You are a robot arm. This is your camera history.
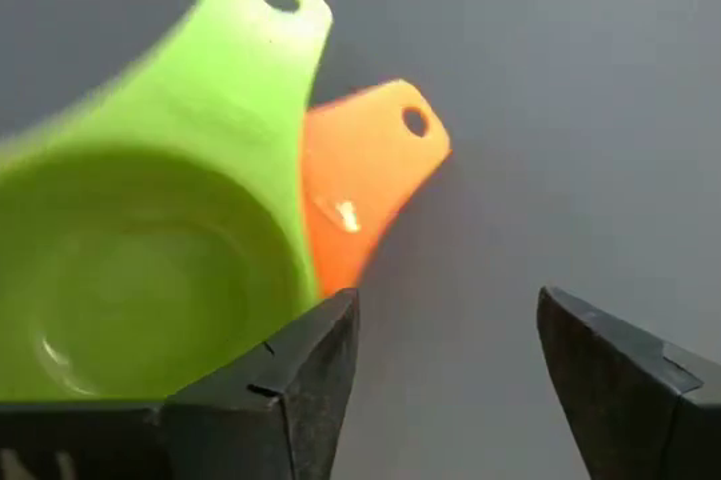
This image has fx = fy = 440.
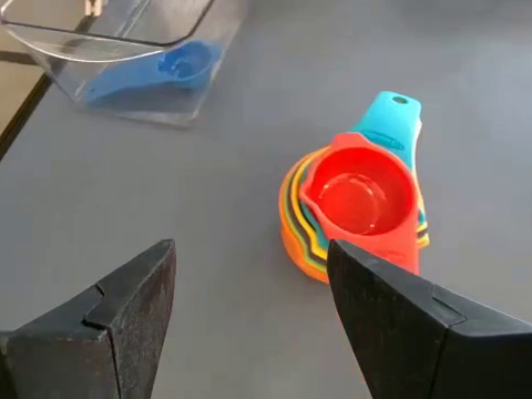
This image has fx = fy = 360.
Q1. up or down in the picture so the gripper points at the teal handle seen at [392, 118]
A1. up

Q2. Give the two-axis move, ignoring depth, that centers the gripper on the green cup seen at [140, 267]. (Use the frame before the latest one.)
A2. 3.2 inches left, then 0.4 inches up

